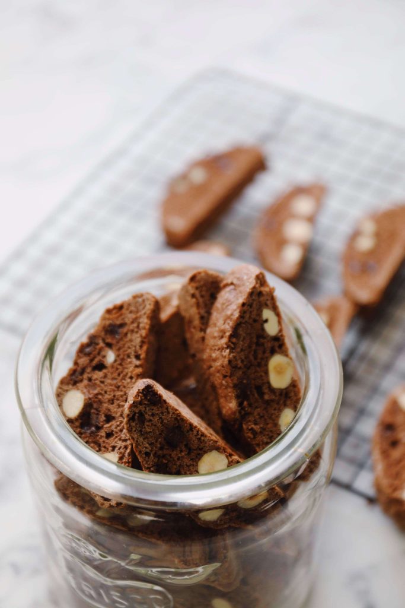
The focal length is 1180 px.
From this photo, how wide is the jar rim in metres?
~0.108 m
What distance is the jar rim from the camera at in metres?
~0.373 m
